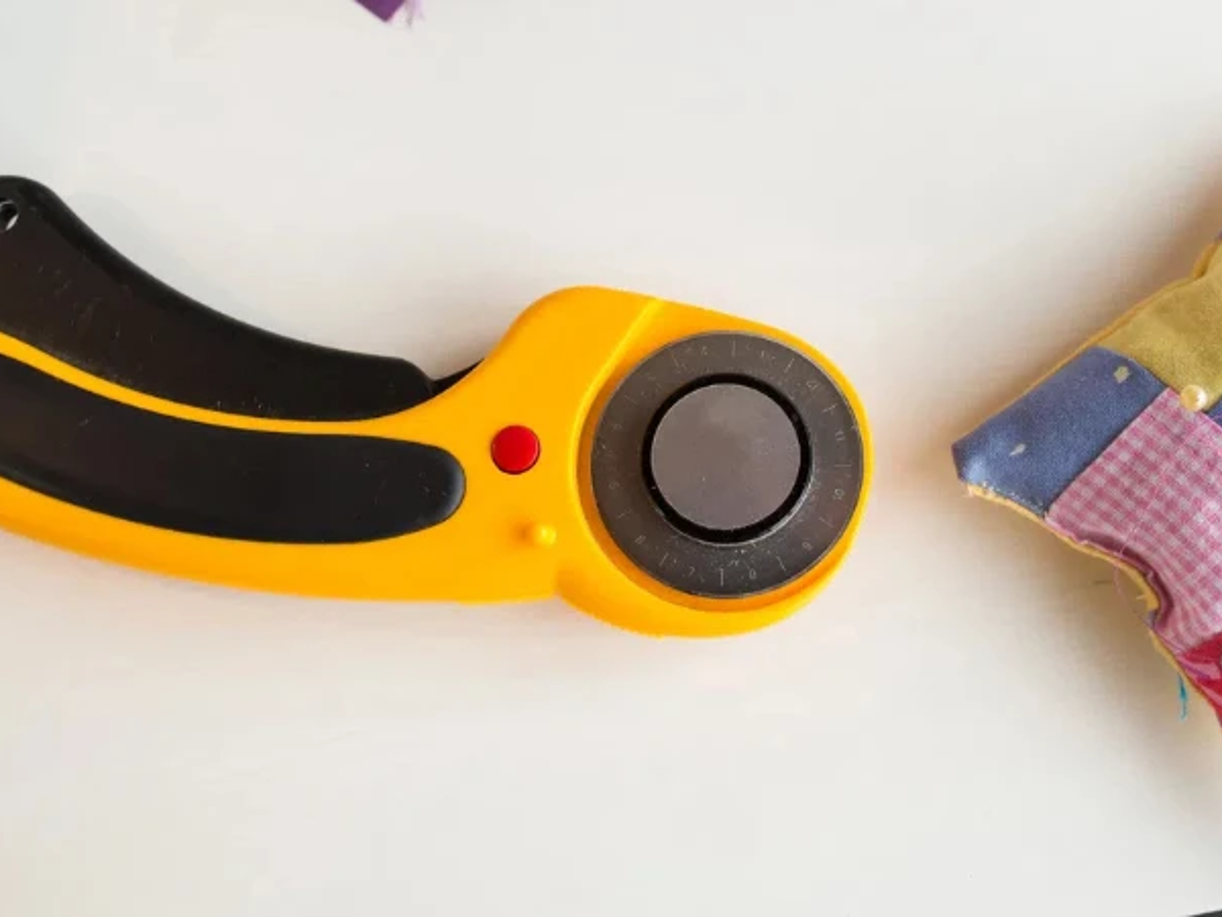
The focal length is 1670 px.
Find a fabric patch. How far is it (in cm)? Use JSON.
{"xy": [1188, 518], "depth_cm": 27.0}
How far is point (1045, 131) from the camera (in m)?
0.298
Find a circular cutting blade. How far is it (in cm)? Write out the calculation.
Position in the image: (728, 465)
Opposite edges: (591, 479), (862, 451)
Span in pixels = sqrt((862 - 591)^2 + (479 - 451)^2) = 272 px
Physical span: about 4.3 cm
Distance = focal length * physical span / span in pixels = 1670 * 4.3 / 272 = 26.4 cm
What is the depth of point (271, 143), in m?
0.275
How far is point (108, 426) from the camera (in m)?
0.250
